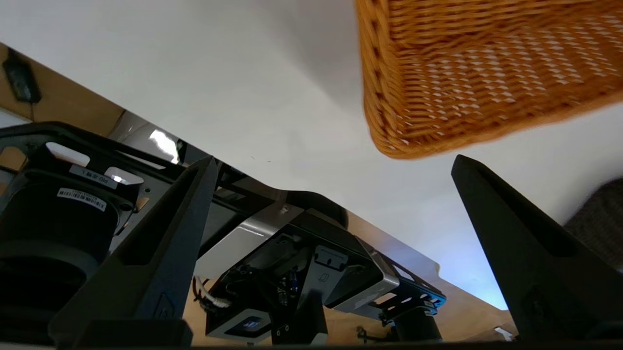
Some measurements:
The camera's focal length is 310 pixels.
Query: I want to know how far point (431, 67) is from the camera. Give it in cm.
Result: It's about 24.9 centimetres away.
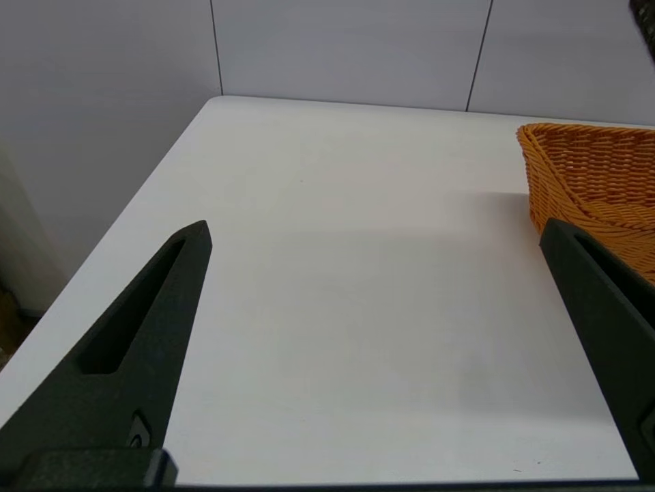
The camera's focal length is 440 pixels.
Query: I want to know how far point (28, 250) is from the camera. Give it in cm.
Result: It's about 110.1 centimetres away.
